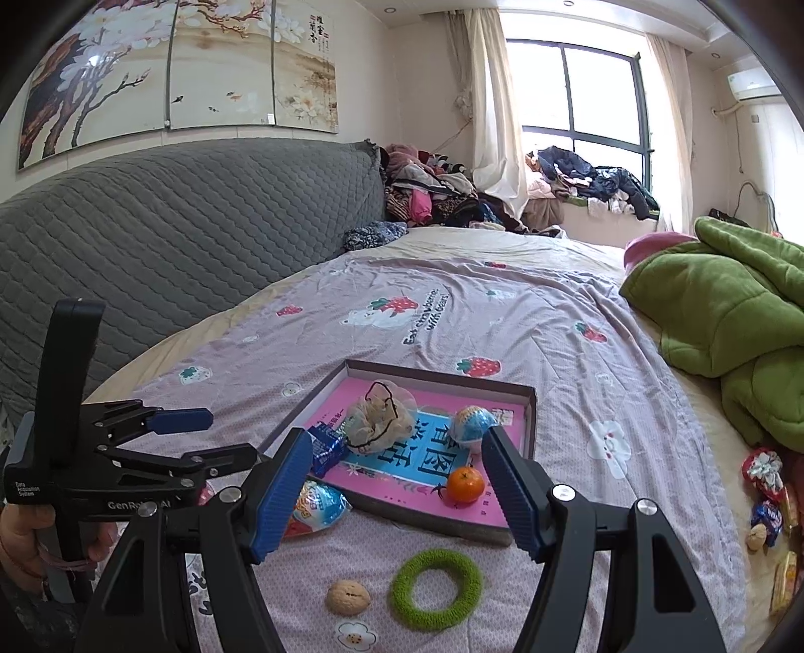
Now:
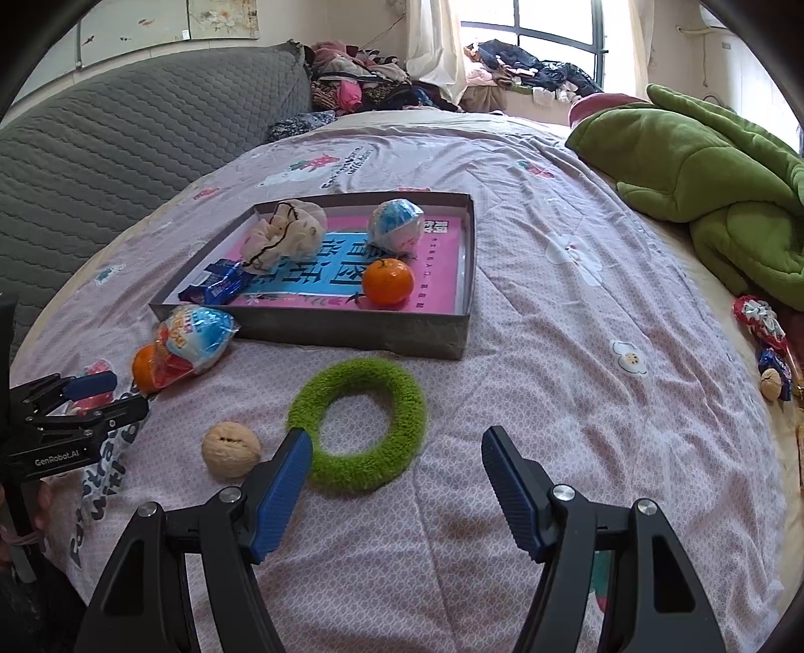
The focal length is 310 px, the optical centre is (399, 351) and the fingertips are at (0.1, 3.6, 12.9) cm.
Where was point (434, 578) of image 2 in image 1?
out of view
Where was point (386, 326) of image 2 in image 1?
[460, 527]
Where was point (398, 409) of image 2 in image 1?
[465, 587]
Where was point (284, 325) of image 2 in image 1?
[386, 511]
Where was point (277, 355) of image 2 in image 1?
[377, 529]
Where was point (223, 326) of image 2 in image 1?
[339, 506]
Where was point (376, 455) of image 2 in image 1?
[448, 612]
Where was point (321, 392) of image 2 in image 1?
[416, 569]
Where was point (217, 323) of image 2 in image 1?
[335, 504]
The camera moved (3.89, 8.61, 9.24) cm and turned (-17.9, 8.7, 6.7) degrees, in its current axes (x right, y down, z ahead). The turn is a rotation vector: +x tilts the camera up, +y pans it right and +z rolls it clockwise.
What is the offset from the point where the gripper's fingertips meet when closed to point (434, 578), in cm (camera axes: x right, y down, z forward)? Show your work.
Same point in image 1: out of view, so can't triangulate
Depth ≈ 11.2 cm
Right of the camera ≈ 1.6 cm
Down from the camera ≈ 10.3 cm
From the fingertips = (right, down, depth) − fingertips = (1.6, 10.3, 11.2) − (0.1, 3.6, 12.9) = (1.5, 6.7, -1.7) cm
If I closed now, would that point be between the fingertips? no
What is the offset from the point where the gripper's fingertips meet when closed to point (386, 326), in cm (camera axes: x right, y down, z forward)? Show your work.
Same point in image 1: (460, 527)
Lens distortion: too large to triangulate
Depth ≈ 19.3 cm
Right of the camera = (x − centre x) × depth ÷ focal length = (386 − 399) × 19.3 ÷ 310 = -0.8 cm
Down from the camera = (y − centre y) × depth ÷ focal length = (326 − 351) × 19.3 ÷ 310 = -1.6 cm
From the fingertips = (right, down, depth) − fingertips = (-0.8, -1.6, 19.3) − (0.1, 3.6, 12.9) = (-0.9, -5.2, 6.4) cm
If I closed now, would that point be between the fingertips? no
